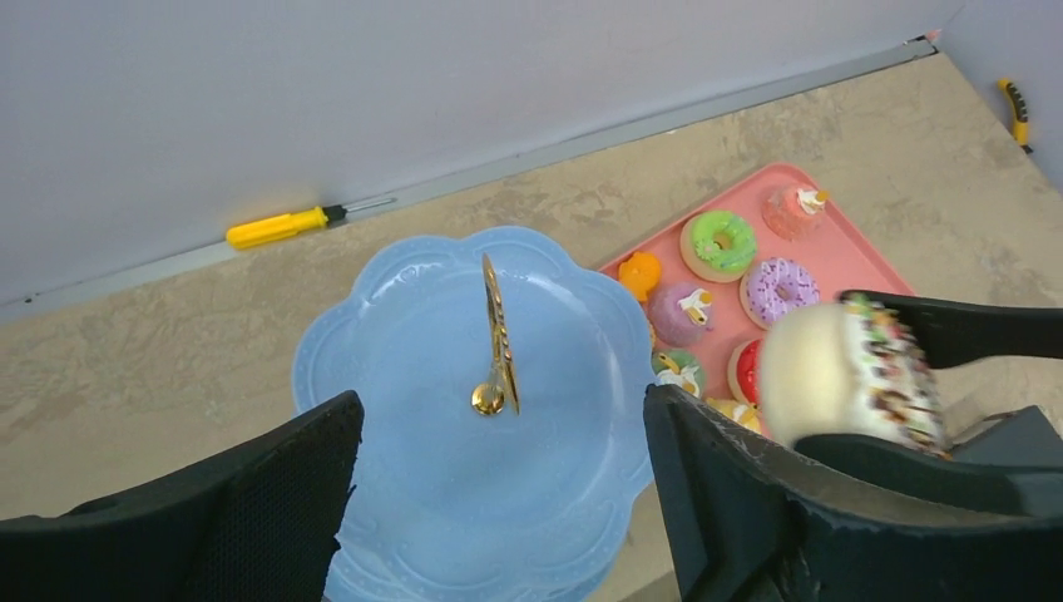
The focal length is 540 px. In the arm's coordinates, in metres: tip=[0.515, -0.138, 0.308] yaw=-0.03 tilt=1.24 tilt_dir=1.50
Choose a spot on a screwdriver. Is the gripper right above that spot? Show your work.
Screwdriver: pixel (275, 228)
Where the gripper would land: (492, 446)
Gap right in the image ≈ -0.186 m
Gap up in the image ≈ 0.211 m
Image right, in the arm's axes = (cos(yaw), sin(yaw)) = (cos(-0.03), sin(-0.03)) = (1.000, -0.030)
Image up, in the arm's axes = (-sin(yaw), cos(yaw)) = (0.030, 1.000)
Move = gap right × image right + gap up × image up = -0.186 × (1.000, -0.030) + 0.211 × (0.030, 1.000) = (-0.180, 0.217) m
Goal = tip + move = (0.515, -0.138) + (-0.180, 0.217) = (0.335, 0.079) m
Length of the move = √((-0.180)² + 0.217²) = 0.282 m
Lined up (within 0.02 m)? 0.282 ≥ 0.02, so no
